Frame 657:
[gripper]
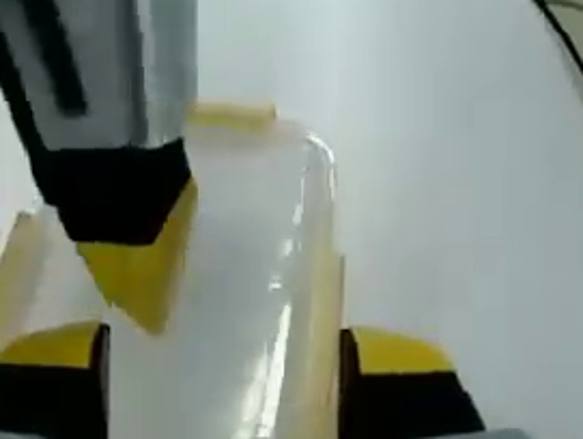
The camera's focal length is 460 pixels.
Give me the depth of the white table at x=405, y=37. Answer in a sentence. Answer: The white table at x=405, y=37 is at a depth of 30.3 cm.
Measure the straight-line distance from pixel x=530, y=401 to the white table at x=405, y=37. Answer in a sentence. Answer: The real-world distance between pixel x=530, y=401 and the white table at x=405, y=37 is approximately 25.0 cm.
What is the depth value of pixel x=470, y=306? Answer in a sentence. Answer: From the viewpoint of this photo, pixel x=470, y=306 is 20.7 cm away.
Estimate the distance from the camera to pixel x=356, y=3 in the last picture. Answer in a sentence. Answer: Along the camera's viewing axis, pixel x=356, y=3 in the last picture is 32.4 cm out.
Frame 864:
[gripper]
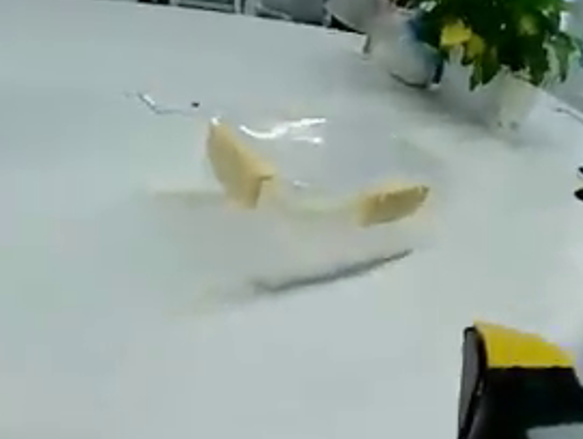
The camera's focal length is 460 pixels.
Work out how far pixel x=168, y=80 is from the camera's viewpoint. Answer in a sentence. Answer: The distance from the camera to pixel x=168, y=80 comes out to 54.0 cm.
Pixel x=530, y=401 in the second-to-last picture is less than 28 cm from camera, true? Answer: yep
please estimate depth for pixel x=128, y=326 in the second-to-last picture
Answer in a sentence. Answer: Measured from the camera, pixel x=128, y=326 in the second-to-last picture is 20.2 cm away.
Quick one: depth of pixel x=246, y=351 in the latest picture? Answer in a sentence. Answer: The range from the camera to pixel x=246, y=351 in the latest picture is 23.8 cm.
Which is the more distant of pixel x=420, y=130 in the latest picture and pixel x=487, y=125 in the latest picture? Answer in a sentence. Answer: For pixel x=420, y=130 in the latest picture versus pixel x=487, y=125 in the latest picture, the deeper object is pixel x=487, y=125 in the latest picture.
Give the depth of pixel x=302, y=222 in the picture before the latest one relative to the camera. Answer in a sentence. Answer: The scene depth at pixel x=302, y=222 in the picture before the latest one is 23.1 cm.
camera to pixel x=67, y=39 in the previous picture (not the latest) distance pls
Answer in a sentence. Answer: The camera is separated from pixel x=67, y=39 in the previous picture (not the latest) by 5.9 cm.
